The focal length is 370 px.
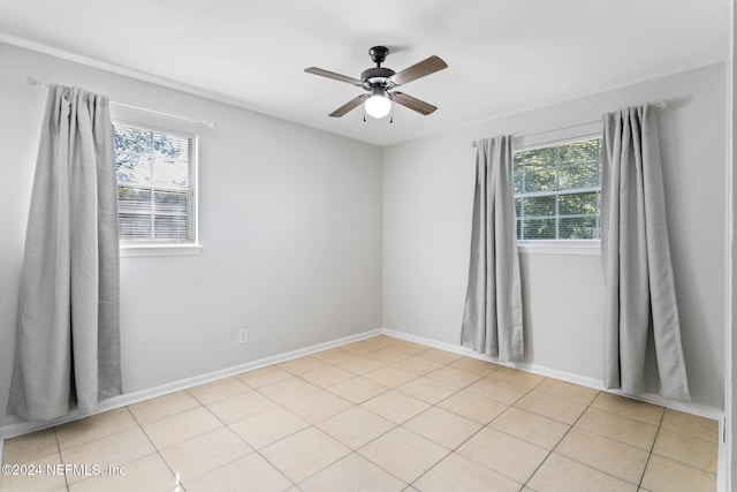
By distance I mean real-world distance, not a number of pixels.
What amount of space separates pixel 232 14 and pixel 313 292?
8.85ft

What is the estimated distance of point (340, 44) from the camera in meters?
2.36

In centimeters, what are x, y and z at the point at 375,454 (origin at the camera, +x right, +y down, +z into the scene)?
(4, 123, 220)

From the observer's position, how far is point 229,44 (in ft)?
7.79

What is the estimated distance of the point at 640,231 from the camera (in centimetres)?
278

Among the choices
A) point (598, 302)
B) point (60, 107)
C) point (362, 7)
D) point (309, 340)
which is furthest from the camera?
point (309, 340)

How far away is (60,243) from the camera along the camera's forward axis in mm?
2371

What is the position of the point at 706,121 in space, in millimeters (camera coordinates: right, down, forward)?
(2368, -871, 2619)

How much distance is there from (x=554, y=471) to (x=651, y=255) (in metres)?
1.70

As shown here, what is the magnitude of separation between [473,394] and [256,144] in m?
2.95

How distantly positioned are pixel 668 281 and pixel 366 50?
2670mm

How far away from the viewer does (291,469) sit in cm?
205

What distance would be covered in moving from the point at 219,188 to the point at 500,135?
2700mm

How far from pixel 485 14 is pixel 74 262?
294cm

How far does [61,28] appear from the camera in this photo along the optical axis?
220 cm

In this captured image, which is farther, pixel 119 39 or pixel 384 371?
pixel 384 371

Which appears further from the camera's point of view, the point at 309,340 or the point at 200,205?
the point at 309,340

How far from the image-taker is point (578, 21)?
212cm

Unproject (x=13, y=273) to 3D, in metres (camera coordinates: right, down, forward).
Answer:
(-2.25, 0.18, 2.37)

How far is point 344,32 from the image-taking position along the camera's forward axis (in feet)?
7.32

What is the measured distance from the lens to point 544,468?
2078mm

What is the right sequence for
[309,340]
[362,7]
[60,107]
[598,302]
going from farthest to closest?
[309,340], [598,302], [60,107], [362,7]

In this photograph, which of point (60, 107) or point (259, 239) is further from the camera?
point (259, 239)
